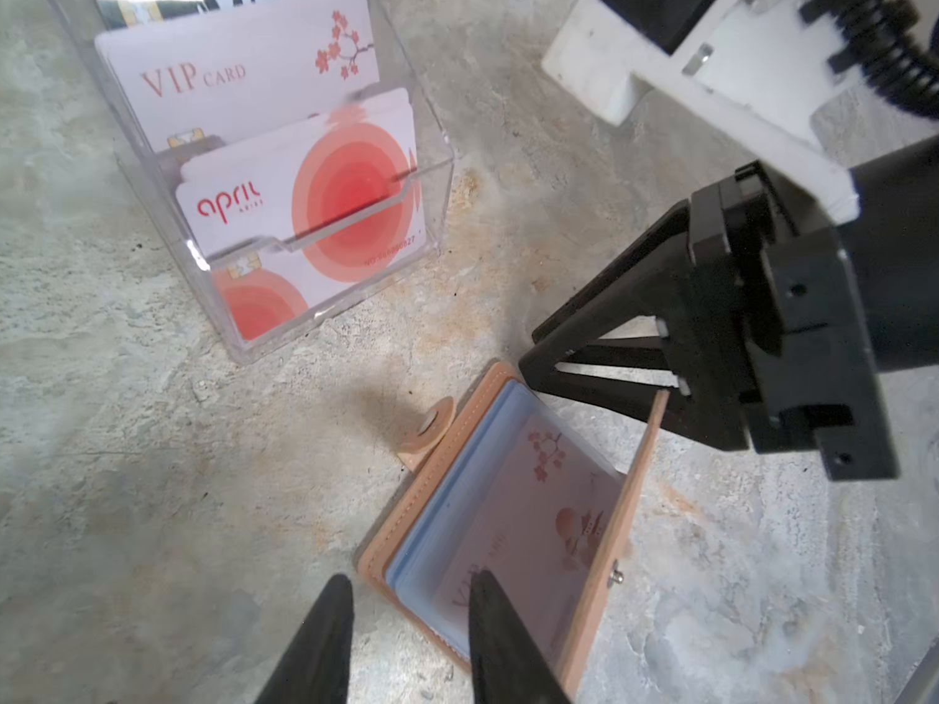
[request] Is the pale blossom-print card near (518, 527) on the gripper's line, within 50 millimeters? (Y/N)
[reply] N.
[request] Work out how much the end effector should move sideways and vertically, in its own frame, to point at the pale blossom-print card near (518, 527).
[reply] 4.4 centimeters right, 5.1 centimeters down.
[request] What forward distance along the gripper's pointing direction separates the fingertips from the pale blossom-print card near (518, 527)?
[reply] Approximately 6.0 centimeters.
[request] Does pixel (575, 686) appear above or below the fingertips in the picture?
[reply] Below.
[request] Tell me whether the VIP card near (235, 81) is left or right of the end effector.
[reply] Left.
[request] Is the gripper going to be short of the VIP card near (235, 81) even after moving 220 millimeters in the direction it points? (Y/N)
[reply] N.
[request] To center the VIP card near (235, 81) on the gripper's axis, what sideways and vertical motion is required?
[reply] 5.6 centimeters left, 10.0 centimeters up.
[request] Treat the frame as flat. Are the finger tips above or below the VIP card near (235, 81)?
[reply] Below.
